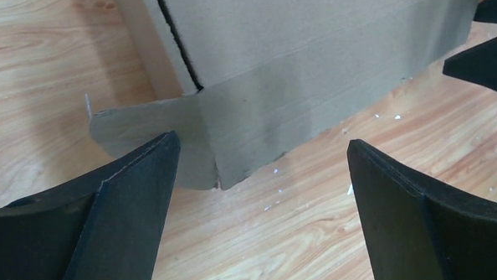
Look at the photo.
The separation between the fingertips and the formed cardboard box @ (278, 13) measures 6.4 cm.
